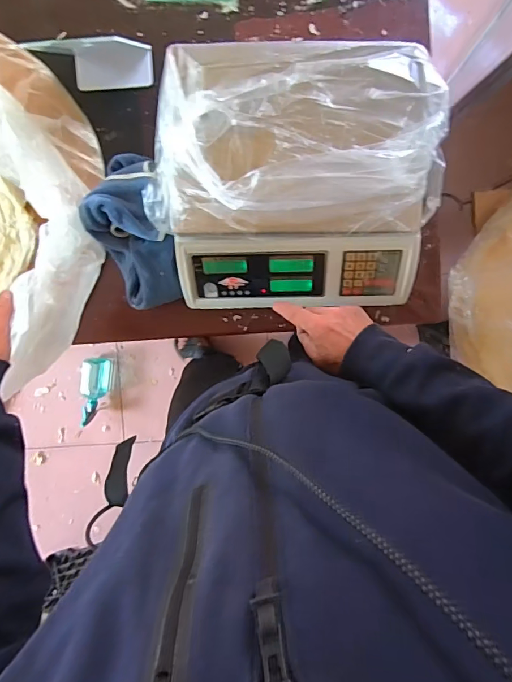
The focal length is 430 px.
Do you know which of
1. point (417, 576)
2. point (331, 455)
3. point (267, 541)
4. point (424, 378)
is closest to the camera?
point (417, 576)

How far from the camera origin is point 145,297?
0.604 meters

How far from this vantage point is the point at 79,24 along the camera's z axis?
0.590m

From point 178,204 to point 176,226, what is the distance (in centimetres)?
2.9

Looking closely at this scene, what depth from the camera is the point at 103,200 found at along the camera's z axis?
54.2cm

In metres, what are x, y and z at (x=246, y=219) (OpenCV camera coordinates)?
(-0.011, -0.146, 0.502)

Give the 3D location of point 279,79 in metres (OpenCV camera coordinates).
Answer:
(0.027, -0.305, 0.473)

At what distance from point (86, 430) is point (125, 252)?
1.062m

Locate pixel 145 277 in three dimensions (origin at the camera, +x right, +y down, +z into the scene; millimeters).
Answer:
(-152, -90, 595)

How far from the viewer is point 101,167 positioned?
621 millimetres

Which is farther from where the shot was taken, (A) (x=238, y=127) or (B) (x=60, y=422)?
(B) (x=60, y=422)

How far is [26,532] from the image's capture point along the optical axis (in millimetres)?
429

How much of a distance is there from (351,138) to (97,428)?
1.324 metres

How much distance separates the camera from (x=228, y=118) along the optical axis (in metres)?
0.479

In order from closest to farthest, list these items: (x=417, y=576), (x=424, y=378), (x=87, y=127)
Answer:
(x=417, y=576) → (x=424, y=378) → (x=87, y=127)

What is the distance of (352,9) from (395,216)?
0.335m

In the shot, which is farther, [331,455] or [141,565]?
[331,455]

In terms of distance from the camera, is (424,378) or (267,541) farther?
(424,378)

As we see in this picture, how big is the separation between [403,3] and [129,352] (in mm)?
1213

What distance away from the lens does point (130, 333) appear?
2.236 feet

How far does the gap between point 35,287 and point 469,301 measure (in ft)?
2.449

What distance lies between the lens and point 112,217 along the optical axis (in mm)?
553

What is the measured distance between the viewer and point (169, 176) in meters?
0.499
